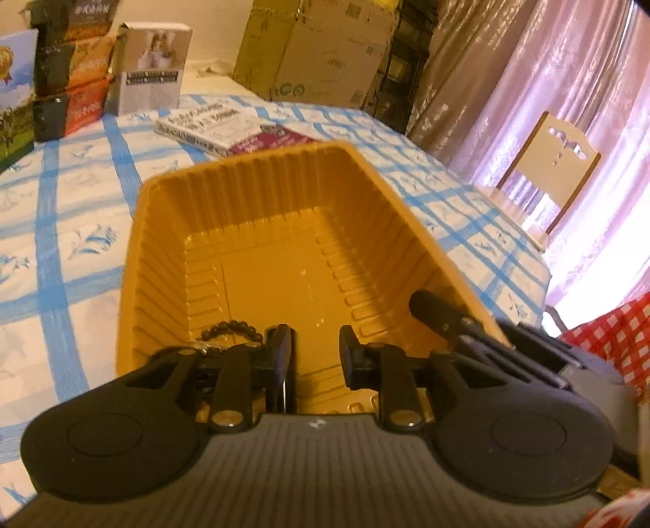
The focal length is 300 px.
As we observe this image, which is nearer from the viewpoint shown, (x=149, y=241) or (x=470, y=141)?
(x=149, y=241)

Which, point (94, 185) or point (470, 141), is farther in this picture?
point (470, 141)

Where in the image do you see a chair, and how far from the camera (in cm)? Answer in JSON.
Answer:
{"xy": [549, 163], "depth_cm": 107.3}

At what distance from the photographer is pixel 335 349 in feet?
0.715

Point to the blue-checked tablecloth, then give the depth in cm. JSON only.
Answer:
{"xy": [61, 228], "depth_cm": 22.5}

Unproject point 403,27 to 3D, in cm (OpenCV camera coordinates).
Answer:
(46.6, -124.1, 123.7)

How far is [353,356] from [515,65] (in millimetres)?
1747

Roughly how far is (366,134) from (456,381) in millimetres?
801

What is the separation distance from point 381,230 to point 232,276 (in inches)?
5.25

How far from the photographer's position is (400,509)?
0.114 feet

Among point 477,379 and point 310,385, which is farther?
point 310,385

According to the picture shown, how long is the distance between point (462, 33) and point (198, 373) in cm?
196.5

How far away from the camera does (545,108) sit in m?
1.059

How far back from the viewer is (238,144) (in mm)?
429

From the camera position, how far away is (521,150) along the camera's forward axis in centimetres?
117.1

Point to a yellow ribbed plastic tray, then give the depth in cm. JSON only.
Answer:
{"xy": [260, 191], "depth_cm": 28.4}

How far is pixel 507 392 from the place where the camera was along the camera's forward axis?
0.198ft

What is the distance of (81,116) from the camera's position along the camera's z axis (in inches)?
14.12

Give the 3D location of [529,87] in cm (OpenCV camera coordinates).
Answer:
(108.7, -86.9, 107.9)

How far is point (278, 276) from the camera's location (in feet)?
0.861
